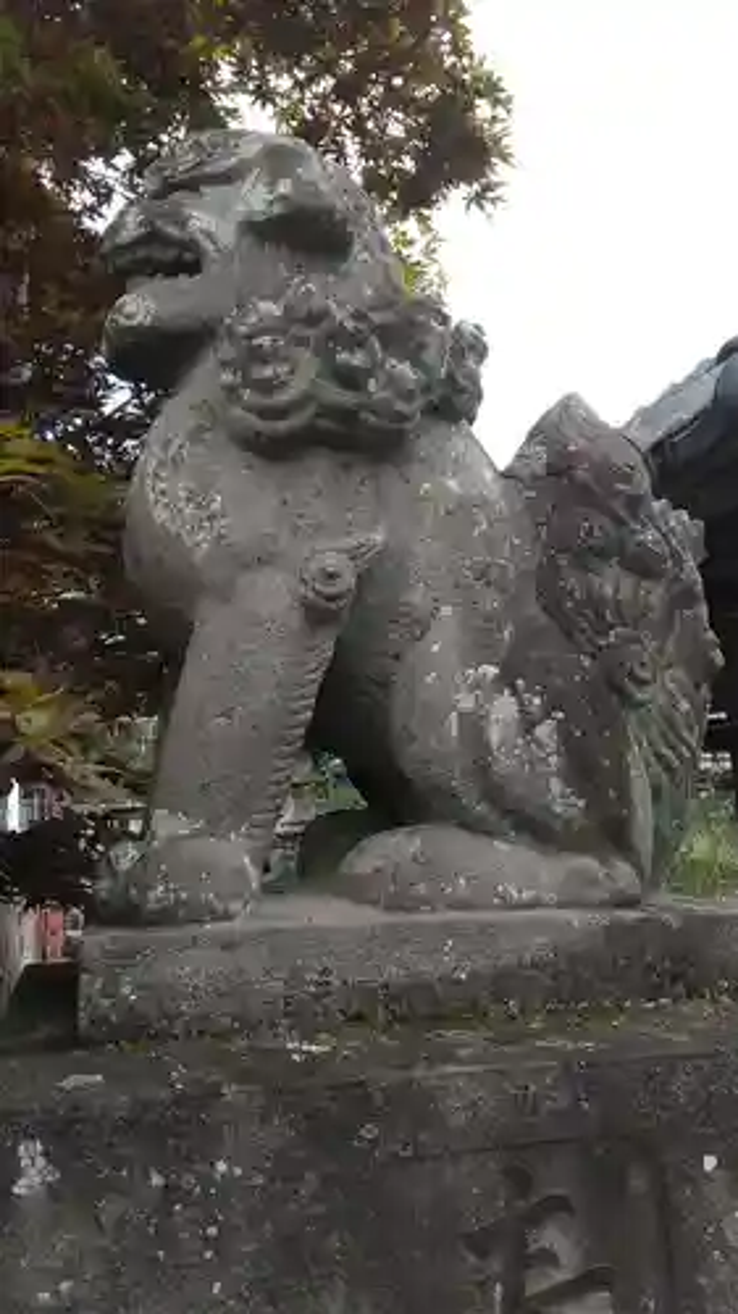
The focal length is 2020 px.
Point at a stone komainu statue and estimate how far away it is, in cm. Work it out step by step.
Position in the image: (382, 566)
Endpoints: (169, 156), (563, 897)
Apparent size = sqrt((563 - 169)^2 + (897 - 156)^2) = 839 px
Real size: about 88.0 cm
Depth = focal length * real size / apparent size = 2020 * 88.0 / 839 = 211.9 cm
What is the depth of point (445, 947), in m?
1.956
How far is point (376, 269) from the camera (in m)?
2.201
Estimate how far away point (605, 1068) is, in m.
1.814
